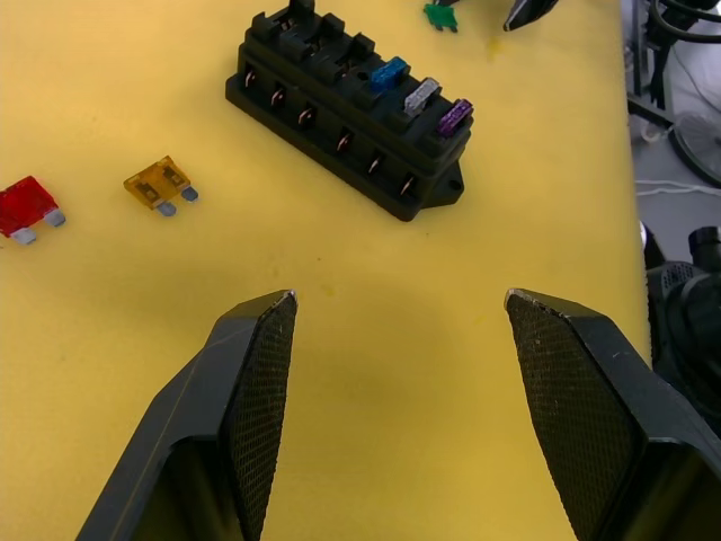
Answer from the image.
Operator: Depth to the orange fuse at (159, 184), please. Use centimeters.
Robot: The orange fuse at (159, 184) sits about 15.6 cm away.
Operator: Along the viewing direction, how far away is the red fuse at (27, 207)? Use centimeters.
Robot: 13.9 cm or so.
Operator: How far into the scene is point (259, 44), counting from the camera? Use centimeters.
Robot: Estimated at 16.7 cm.
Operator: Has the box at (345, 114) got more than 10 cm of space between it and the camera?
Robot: Yes.
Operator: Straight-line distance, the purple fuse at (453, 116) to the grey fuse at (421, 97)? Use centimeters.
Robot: I get 1.4 cm.
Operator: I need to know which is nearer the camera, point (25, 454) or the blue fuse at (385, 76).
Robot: Point (25, 454) is the nearer one.
